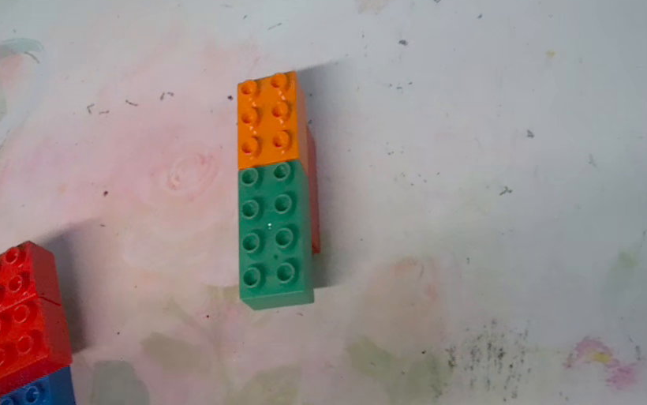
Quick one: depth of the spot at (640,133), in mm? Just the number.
274
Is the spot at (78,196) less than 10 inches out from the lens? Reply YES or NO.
NO.
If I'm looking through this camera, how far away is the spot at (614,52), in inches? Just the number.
11.6
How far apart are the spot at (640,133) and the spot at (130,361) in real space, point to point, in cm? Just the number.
28.9
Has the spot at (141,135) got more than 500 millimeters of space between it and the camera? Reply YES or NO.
NO.
